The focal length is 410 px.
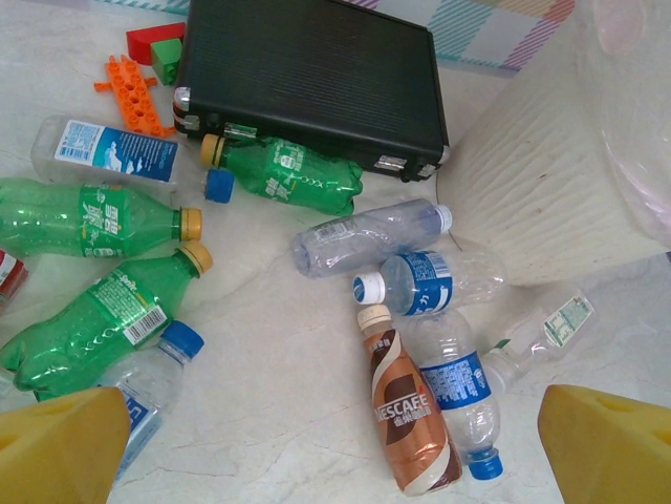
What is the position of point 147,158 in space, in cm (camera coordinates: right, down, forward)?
(-15.6, -8.1, 35.0)

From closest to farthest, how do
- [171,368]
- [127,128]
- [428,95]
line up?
[171,368] < [127,128] < [428,95]

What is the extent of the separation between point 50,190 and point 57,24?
23.7cm

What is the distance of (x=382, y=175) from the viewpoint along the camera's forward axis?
0.499m

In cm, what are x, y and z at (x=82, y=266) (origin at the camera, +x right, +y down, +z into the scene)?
(-21.3, 1.1, 35.2)

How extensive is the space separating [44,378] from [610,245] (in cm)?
47.0

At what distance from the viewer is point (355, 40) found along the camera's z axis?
18.76 inches

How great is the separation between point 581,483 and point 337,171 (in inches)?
14.15

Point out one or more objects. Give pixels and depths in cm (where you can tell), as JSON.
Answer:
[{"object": "clear blue-labelled bottle", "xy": [456, 383]}, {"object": "brown-labelled bottle", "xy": [408, 410], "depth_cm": 35.0}, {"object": "orange toy", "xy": [131, 91], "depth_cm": 41.0}]

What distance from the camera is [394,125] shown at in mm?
449

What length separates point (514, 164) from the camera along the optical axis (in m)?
0.394

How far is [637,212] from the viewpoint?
1.072 feet

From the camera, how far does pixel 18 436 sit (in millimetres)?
68

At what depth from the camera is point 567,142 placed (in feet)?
1.107

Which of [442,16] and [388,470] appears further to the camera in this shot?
[442,16]

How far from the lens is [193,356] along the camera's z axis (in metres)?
0.332

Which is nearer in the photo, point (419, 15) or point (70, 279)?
point (70, 279)

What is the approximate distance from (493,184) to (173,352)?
34.2 cm
